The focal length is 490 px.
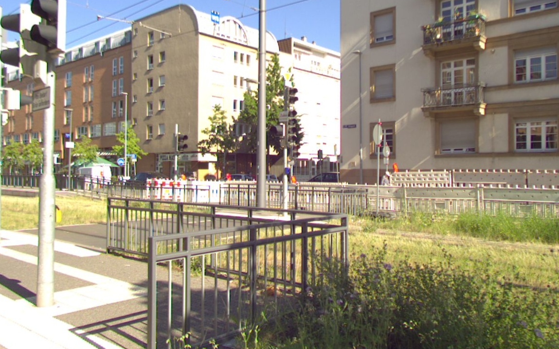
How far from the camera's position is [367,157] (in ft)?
92.6

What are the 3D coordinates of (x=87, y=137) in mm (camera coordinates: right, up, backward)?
(-27153, 5099, -68022)

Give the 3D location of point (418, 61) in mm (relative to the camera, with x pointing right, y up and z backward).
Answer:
(7466, 5948, -26068)

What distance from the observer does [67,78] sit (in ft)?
250

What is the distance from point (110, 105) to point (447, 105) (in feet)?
165

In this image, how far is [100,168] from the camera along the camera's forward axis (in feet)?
152

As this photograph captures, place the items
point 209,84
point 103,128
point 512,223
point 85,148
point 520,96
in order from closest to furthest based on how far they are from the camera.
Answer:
1. point 512,223
2. point 520,96
3. point 209,84
4. point 85,148
5. point 103,128

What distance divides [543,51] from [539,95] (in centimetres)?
198

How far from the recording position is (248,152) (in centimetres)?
5464

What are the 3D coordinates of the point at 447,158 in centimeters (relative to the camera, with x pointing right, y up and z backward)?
(865, 83, -2506)

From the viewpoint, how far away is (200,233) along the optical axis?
11.6 m

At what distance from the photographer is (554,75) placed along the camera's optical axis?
22190mm

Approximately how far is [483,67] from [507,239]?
15404mm

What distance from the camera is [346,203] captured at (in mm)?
15792

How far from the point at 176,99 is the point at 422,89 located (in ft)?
110

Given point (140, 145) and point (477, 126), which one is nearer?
point (477, 126)

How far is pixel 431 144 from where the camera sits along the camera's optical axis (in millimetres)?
25636

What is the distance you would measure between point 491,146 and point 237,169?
122 ft

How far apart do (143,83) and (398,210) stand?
48.8 m

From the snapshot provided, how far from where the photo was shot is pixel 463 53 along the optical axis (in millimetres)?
24462

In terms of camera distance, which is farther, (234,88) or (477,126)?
(234,88)

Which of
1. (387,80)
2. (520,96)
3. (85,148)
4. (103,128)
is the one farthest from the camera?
(103,128)

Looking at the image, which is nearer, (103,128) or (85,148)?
(85,148)
